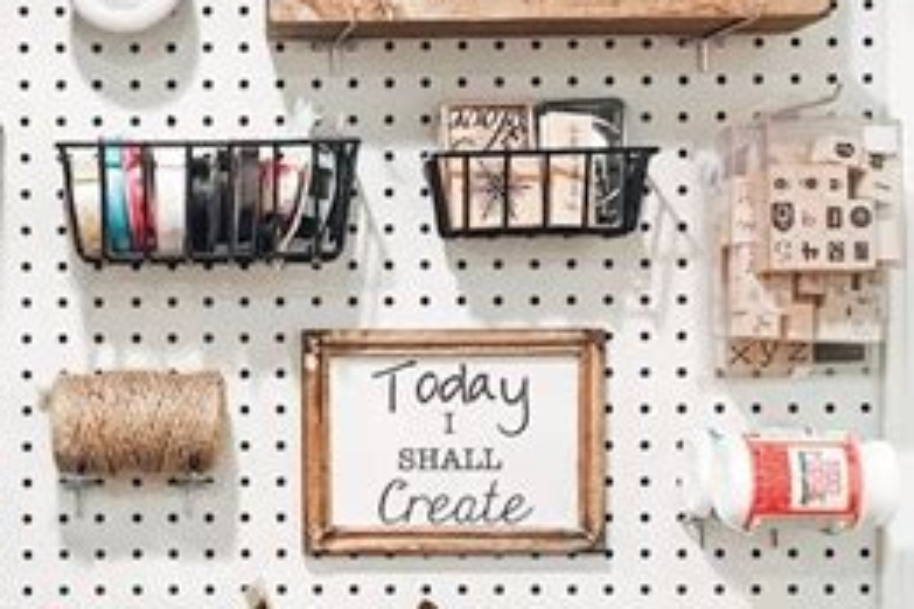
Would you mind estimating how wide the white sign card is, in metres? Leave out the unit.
0.20
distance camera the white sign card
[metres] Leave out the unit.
1.72
